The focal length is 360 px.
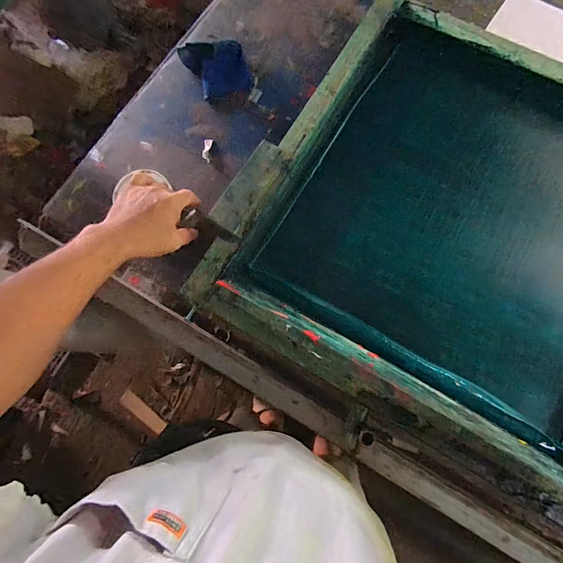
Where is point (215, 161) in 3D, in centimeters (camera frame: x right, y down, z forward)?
(-11.3, -21.1, 62.5)

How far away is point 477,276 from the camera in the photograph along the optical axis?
1.793ft

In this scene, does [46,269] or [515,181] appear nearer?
[46,269]

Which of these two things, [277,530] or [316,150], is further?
[316,150]

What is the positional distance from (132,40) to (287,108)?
6.278ft

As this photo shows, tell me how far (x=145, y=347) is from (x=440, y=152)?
1.354 meters

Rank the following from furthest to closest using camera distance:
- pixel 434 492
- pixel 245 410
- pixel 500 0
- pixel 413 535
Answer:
pixel 245 410
pixel 413 535
pixel 500 0
pixel 434 492

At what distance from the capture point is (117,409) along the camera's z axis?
153.3cm

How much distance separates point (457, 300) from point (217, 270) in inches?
14.48

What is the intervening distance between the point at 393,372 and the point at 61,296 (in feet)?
1.307

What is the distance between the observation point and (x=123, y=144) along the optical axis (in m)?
0.662

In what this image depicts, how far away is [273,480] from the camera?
1.206ft

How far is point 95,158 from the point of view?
64.9 cm

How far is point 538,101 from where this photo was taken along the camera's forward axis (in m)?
0.587

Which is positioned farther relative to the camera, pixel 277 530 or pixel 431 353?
pixel 431 353

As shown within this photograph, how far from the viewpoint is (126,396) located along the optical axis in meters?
1.535

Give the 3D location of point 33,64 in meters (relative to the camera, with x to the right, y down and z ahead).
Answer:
(-1.168, -1.034, 1.722)

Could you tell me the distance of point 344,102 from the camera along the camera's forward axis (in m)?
0.620

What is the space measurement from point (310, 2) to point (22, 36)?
1810mm

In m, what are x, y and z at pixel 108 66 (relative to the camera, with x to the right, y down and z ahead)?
(-0.856, -1.083, 1.795)

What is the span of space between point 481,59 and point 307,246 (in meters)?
0.463

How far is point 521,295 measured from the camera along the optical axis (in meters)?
0.541

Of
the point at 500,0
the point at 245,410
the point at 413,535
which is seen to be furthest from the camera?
the point at 245,410
